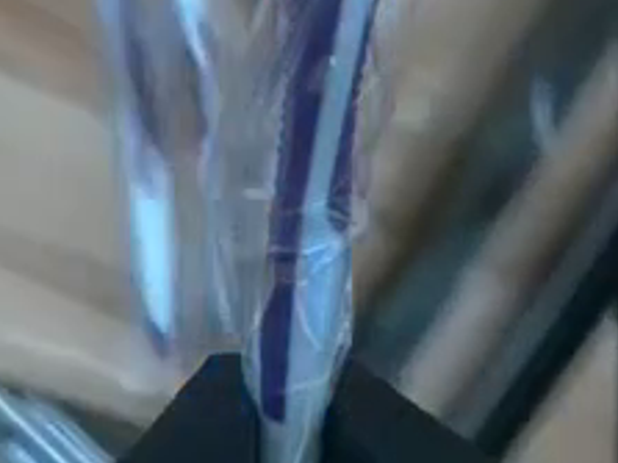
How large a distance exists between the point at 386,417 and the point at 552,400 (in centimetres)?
24.9

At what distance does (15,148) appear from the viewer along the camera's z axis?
25.5 cm

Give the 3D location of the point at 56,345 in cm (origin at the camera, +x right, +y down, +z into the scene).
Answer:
(-8.1, 3.7, 28.3)

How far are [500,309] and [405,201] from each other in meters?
0.052

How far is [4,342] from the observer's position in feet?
0.915

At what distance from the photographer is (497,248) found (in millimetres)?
303

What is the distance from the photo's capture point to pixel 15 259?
0.882ft

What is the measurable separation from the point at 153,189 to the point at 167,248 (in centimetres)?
1.9

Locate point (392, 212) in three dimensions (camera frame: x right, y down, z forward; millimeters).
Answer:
(26, -6, 293)

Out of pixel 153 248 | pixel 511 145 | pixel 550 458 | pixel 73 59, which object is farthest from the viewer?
pixel 550 458

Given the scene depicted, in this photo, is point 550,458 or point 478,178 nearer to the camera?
point 478,178

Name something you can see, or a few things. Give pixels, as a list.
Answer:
- wrapped toothbrush (286, 284)

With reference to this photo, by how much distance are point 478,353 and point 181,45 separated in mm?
146

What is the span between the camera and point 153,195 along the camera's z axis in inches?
10.40

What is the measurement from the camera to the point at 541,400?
1.040ft

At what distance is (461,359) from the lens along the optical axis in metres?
0.311

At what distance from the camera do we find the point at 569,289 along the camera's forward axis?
303 mm
